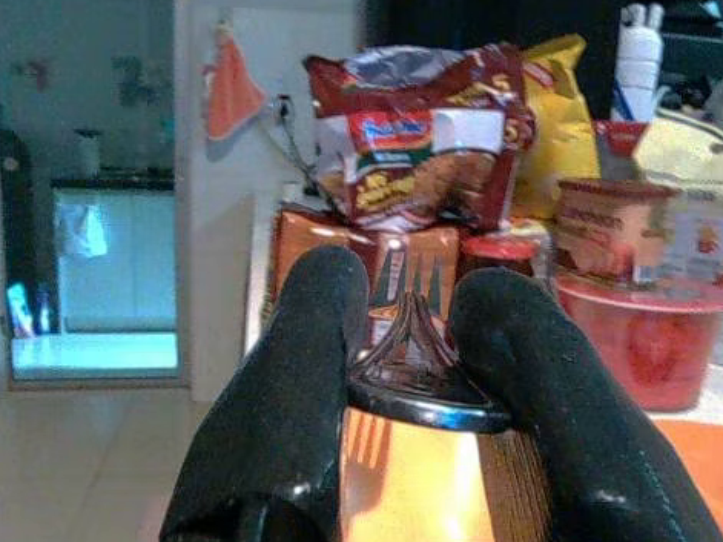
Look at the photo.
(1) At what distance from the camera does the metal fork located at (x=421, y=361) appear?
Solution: 3.7 in
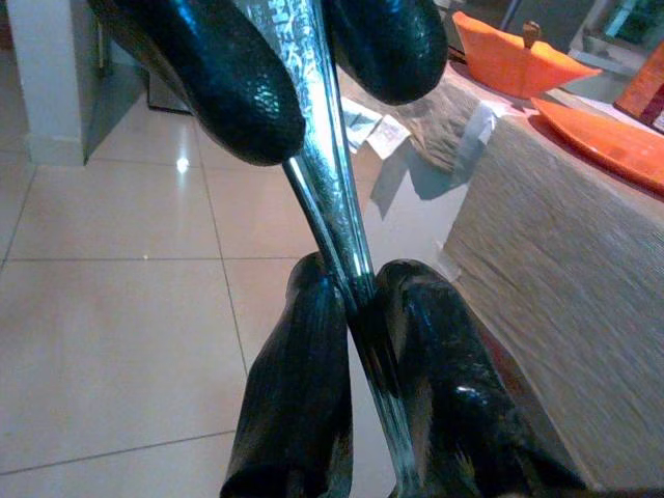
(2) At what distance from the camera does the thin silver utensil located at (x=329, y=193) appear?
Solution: 3.3 in
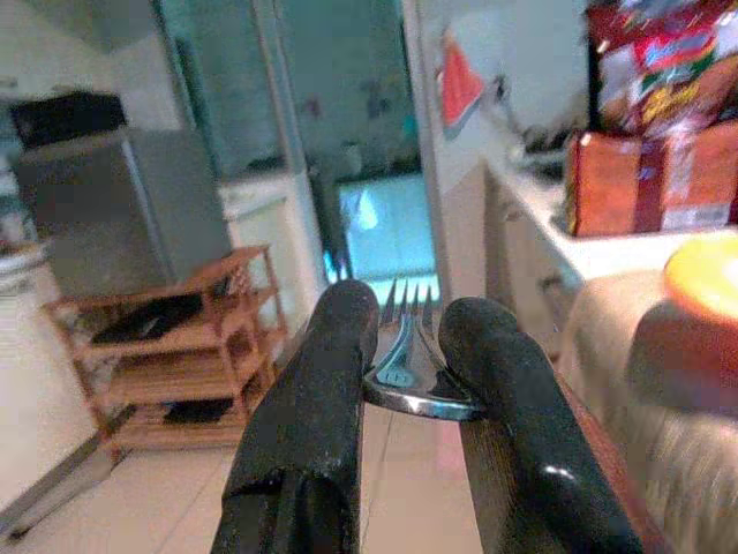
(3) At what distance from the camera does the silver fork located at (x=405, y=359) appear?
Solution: 3.9 in
